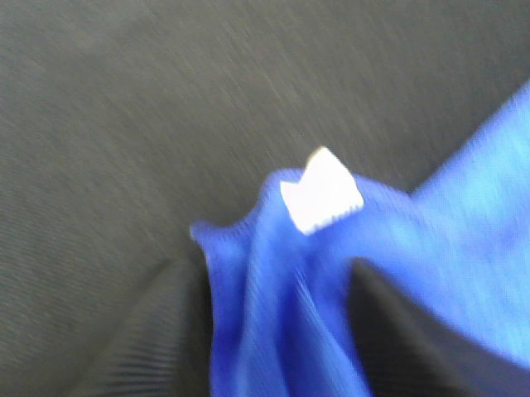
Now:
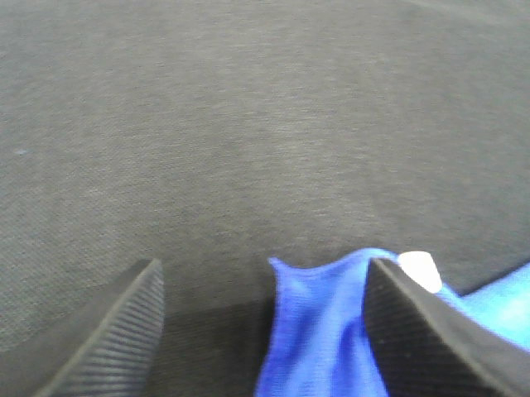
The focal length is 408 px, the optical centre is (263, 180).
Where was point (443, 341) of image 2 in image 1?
on the gripper
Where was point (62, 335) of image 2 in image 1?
on the gripper
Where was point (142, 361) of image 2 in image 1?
on the gripper
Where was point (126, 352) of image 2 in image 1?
on the gripper
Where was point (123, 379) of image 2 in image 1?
on the gripper
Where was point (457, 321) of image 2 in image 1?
on the gripper
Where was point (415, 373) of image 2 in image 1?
on the gripper
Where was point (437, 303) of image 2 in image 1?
on the gripper
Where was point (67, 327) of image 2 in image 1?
on the gripper
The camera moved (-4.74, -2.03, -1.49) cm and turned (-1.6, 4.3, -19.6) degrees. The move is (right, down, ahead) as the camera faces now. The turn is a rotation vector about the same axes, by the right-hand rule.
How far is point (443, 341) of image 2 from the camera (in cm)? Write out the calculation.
Match in image 1: it moves with the camera, so can't triangulate
Estimated depth ≈ 7.6 cm
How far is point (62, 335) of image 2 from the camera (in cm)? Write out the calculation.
Match in image 1: it moves with the camera, so can't triangulate
Estimated depth ≈ 7.7 cm
